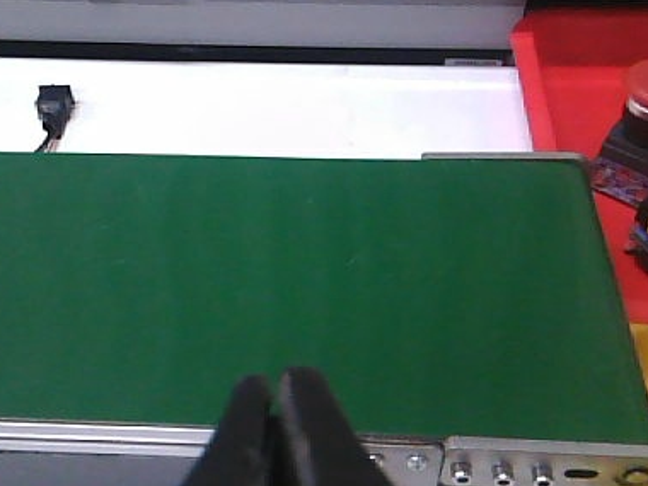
In camera coordinates, the red tray at (563, 77) has a depth of 56.1 cm.
Along the camera's viewing axis, the small black connector at (50, 108) is 52.3 cm out.
Pixel (355, 214) lies at roughly 38.2 cm from the camera.
Looking at pixel (208, 191) and pixel (116, 40), the one further back is pixel (116, 40).
The camera is separated from pixel (626, 474) by 31.1 cm.
Pixel (626, 474) lies at a distance from the small black connector at (50, 108) of about 39.0 cm.
